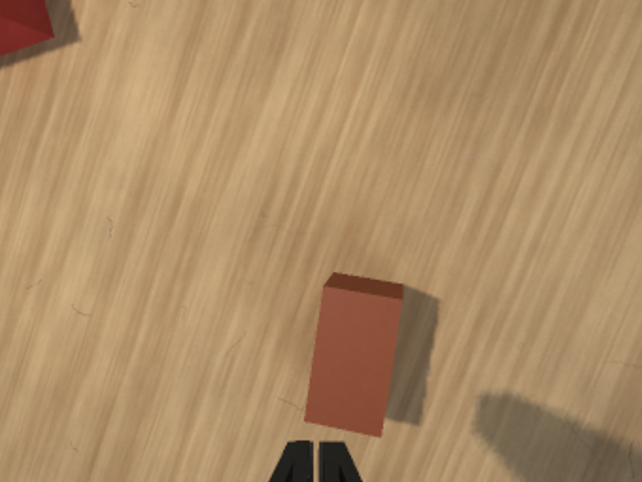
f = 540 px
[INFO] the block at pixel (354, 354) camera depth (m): 0.190
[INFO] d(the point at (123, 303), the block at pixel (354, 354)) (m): 0.103
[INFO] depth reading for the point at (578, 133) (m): 0.194
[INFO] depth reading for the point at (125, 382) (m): 0.235
